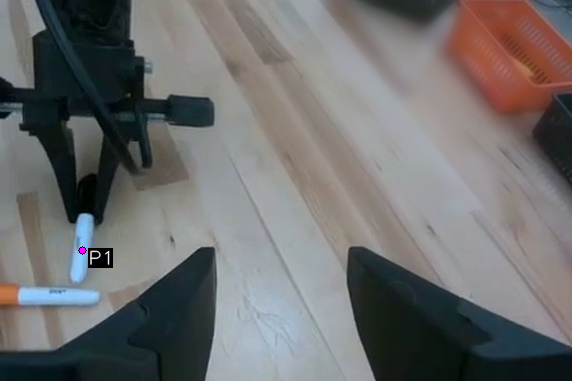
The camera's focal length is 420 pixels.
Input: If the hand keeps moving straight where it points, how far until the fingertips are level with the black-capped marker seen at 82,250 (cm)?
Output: 16.5
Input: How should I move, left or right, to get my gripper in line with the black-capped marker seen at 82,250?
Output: left
